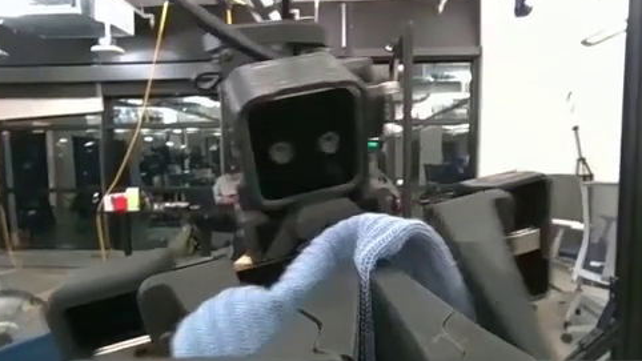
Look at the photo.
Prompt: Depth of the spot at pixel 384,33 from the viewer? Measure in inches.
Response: ~193.5 inches

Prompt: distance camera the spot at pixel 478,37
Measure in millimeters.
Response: ~4736 millimeters

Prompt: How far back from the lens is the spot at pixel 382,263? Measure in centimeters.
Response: ~9.9 centimeters

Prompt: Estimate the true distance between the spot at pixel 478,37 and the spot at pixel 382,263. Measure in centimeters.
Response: ~518.2 centimeters

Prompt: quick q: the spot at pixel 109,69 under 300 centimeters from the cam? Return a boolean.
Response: False

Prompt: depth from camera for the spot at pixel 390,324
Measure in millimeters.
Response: ~78 millimeters

